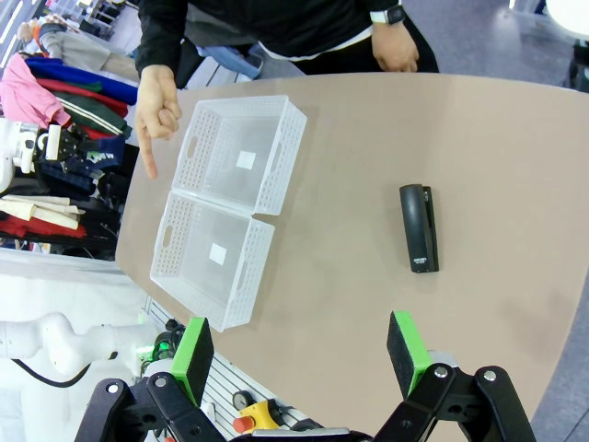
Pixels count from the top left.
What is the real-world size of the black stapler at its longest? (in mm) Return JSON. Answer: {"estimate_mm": 114}
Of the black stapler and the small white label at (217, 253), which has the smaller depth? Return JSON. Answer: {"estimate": "black stapler"}
